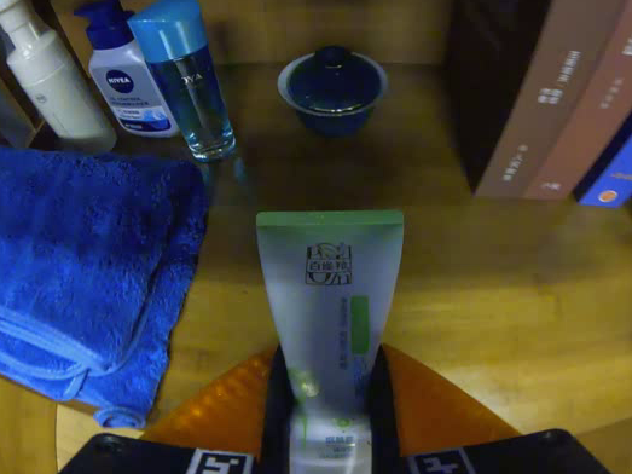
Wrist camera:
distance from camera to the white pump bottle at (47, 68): 20 cm
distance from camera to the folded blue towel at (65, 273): 17 cm
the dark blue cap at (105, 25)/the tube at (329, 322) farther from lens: the dark blue cap
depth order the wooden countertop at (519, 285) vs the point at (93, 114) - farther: the point at (93, 114)
